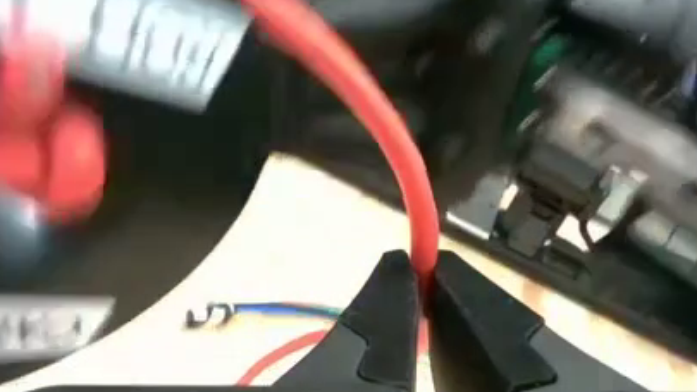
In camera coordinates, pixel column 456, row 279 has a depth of 8.9 cm.
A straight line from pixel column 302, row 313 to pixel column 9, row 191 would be 41.4 cm long.
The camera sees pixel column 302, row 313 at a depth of 45.4 cm.
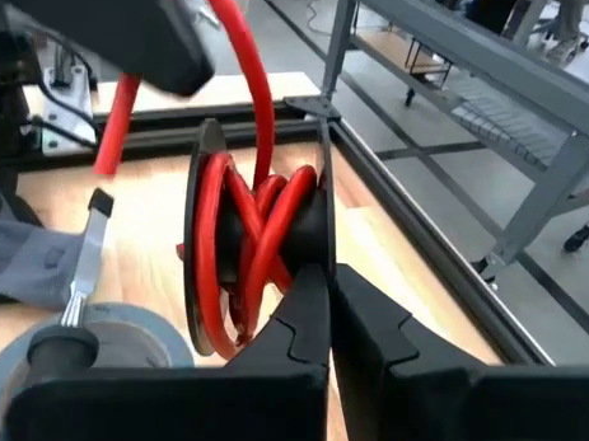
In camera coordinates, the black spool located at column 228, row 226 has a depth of 11.2 cm.
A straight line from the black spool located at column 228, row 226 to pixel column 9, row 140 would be 38.8 cm long.
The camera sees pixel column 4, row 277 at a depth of 30.6 cm.
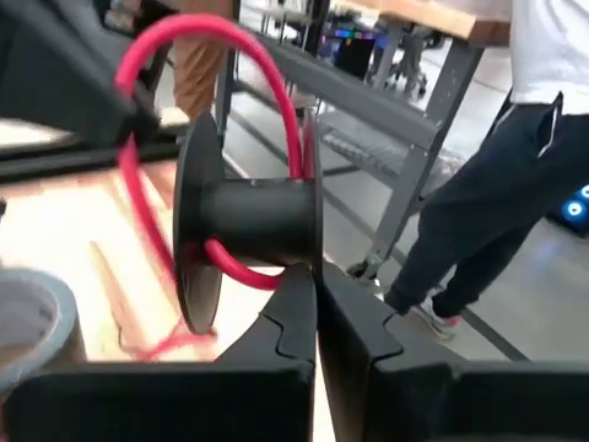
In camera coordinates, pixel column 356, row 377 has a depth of 6.9 cm.
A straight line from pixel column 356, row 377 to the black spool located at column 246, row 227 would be 6.2 cm long.
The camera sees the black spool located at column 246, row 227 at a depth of 12.0 cm.
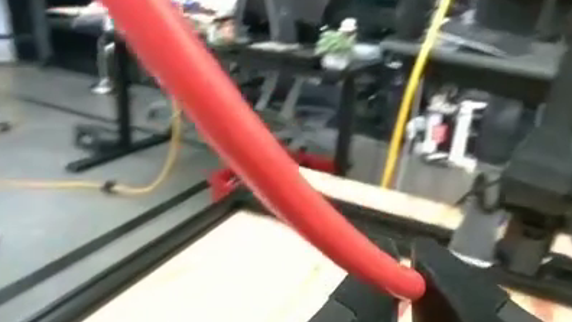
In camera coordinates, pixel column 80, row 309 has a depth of 43.2 cm.
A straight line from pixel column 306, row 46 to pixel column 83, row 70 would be 339.6 cm long.
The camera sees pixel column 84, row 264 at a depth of 191.5 cm.
